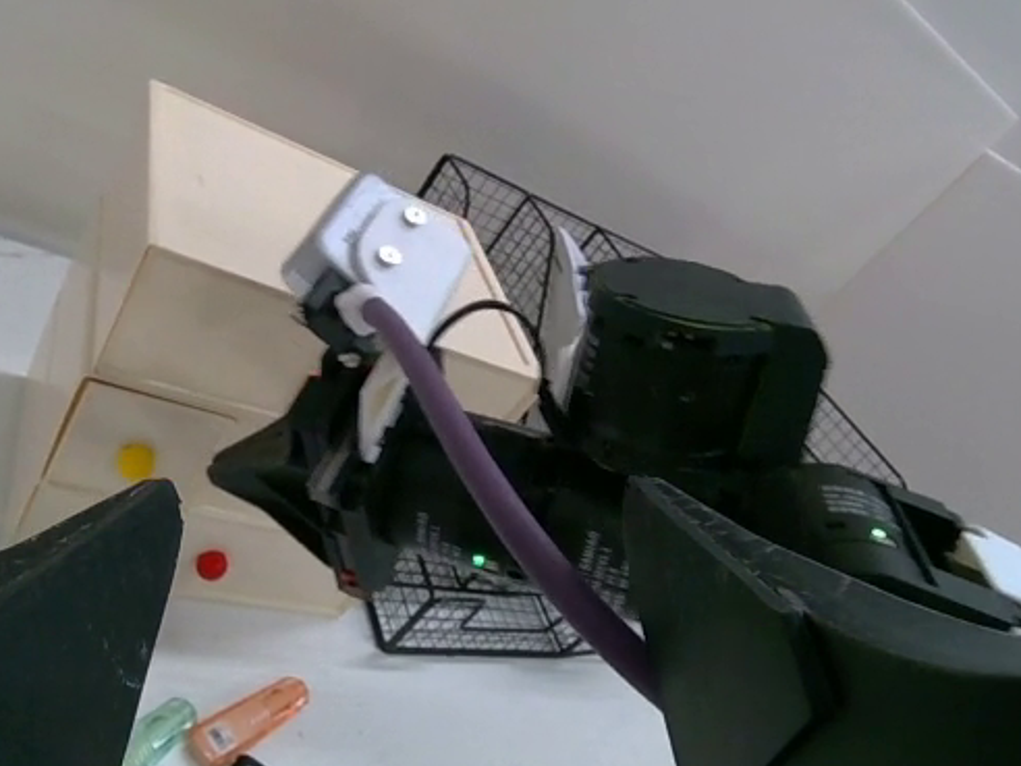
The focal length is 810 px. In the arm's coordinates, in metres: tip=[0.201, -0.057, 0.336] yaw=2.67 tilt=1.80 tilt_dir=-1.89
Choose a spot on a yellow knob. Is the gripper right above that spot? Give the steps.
Yellow knob: pixel (138, 455)
Going straight down, the gripper lands: below the image
Error right in the image ~ -0.034 m
Error up in the image ~ 0.210 m
Image right, in the arm's axes = (cos(yaw), sin(yaw)) = (cos(2.67), sin(2.67)) = (-0.891, 0.454)
Image up, in the arm's axes = (-sin(yaw), cos(yaw)) = (-0.454, -0.891)
Move = error right * image right + error up * image up = -0.034 * (-0.891, 0.454) + 0.210 * (-0.454, -0.891) = (-0.065, -0.203) m
Target = tip + move = (0.201, -0.057) + (-0.065, -0.203) = (0.136, -0.260) m
Length of the move = sqrt((-0.065)**2 + (-0.203)**2) = 0.213 m
Lined up (within 0.02 m)? 0.213 >= 0.02, so no
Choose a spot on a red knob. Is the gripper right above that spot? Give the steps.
Red knob: pixel (210, 565)
Going straight down, the gripper lands: below the image
Error right in the image ~ 0.035 m
Error up in the image ~ 0.233 m
Image right, in the arm's axes = (cos(yaw), sin(yaw)) = (cos(2.67), sin(2.67)) = (-0.891, 0.454)
Image up, in the arm's axes = (-sin(yaw), cos(yaw)) = (-0.454, -0.891)
Move = error right * image right + error up * image up = 0.035 * (-0.891, 0.454) + 0.233 * (-0.454, -0.891) = (-0.137, -0.192) m
Target = tip + move = (0.201, -0.057) + (-0.137, -0.192) = (0.064, -0.249) m
Length of the move = sqrt((-0.137)**2 + (-0.192)**2) = 0.236 m
Lined up (within 0.02 m)? 0.236 >= 0.02, so no
